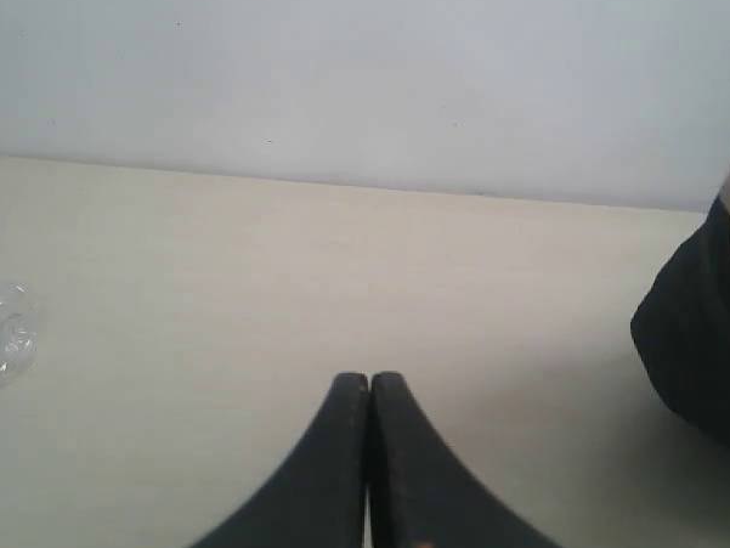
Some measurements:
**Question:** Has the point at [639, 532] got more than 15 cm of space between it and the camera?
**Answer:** Yep.

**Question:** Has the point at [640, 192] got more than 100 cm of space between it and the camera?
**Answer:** Nope.

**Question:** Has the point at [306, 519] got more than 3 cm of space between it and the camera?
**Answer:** Yep.

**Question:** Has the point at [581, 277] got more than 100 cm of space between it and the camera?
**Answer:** Nope.

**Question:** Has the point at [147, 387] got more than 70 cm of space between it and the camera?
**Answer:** Nope.

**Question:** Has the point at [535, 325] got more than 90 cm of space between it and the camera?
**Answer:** Nope.

